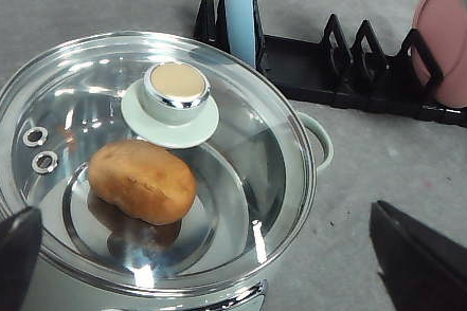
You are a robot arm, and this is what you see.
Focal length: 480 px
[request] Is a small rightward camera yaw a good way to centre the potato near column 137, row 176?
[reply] No.
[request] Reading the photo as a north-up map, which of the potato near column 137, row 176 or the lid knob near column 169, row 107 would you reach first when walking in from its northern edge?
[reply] The lid knob.
